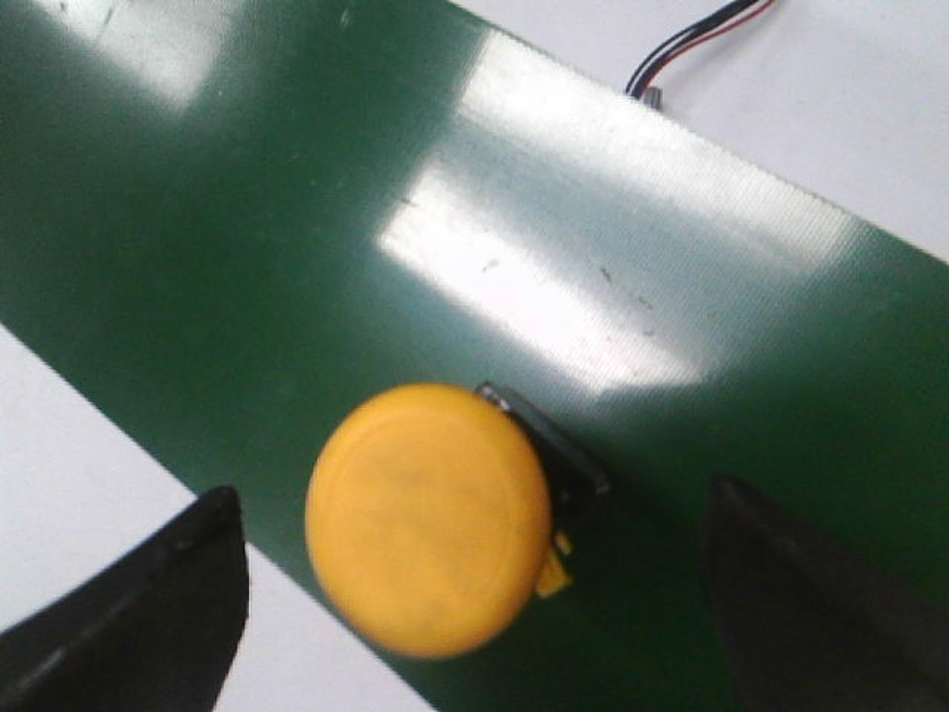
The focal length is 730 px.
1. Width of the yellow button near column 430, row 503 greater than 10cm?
no
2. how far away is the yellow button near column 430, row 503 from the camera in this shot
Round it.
Its depth is about 11cm.
